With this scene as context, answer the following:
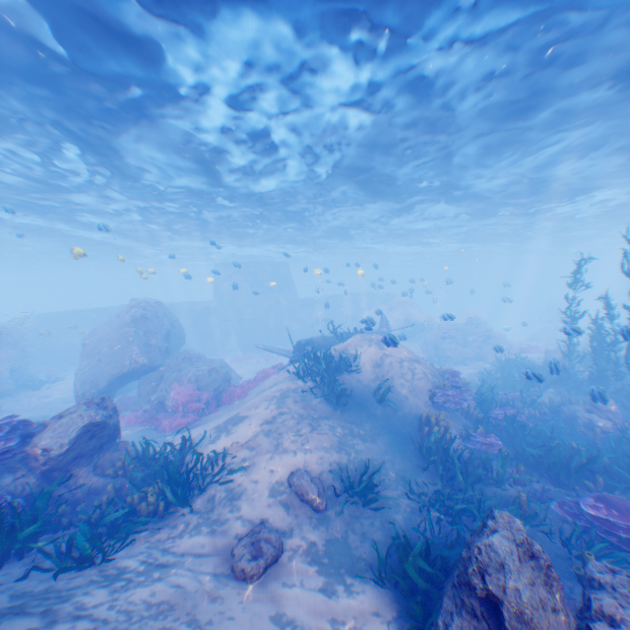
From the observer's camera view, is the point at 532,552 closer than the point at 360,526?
Yes

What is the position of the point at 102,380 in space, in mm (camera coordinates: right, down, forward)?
(-10207, 3150, 15156)

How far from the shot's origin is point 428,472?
360 inches

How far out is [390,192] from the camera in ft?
70.0

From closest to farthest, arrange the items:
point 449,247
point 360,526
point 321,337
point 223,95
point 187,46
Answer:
1. point 360,526
2. point 187,46
3. point 223,95
4. point 321,337
5. point 449,247

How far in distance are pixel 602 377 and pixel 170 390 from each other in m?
20.3

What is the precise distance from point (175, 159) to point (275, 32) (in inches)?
366

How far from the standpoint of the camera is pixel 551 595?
12.8 ft

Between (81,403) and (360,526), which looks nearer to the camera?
(360,526)

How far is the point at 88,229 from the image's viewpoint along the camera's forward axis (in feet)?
95.0

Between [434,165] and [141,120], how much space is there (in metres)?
14.3

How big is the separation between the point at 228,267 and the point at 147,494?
3386cm

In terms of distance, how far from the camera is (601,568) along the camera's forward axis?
486 cm

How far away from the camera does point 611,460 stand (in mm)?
9125

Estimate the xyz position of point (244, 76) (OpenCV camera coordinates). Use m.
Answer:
(-2.27, -7.70, 10.16)

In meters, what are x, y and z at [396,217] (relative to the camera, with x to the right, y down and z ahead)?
(7.12, -8.58, 27.61)

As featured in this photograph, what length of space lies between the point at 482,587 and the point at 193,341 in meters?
33.9

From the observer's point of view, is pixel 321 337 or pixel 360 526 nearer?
pixel 360 526

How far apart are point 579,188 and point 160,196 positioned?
1117 inches

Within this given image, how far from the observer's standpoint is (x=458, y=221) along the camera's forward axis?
2998 cm

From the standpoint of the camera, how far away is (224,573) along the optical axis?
5754mm

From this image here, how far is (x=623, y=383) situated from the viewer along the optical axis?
54.2 ft

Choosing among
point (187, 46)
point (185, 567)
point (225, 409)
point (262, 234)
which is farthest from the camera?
point (262, 234)
